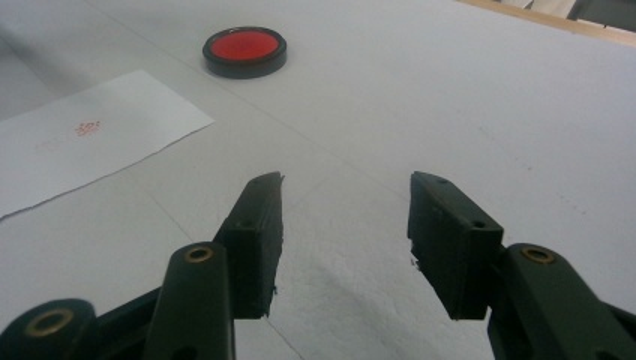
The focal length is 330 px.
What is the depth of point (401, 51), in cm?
28.8
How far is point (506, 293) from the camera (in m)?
0.066
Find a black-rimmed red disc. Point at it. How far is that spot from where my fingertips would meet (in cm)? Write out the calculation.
Where the fingertips would meet: at (343, 198), depth ≈ 11.2 cm
Black-rimmed red disc: at (243, 50), depth ≈ 26.2 cm
Forward = object depth - fingertip depth = 26.2 - 11.2 = 15.0 cm
Right of the fingertips ≈ -6.8 cm
Down from the fingertips ≈ -11.1 cm
Total distance = √(forward² + right² + down²) = √(15.0² + (-6.8)² + (-11.1)²) = 19.9 cm
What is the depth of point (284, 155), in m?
0.196
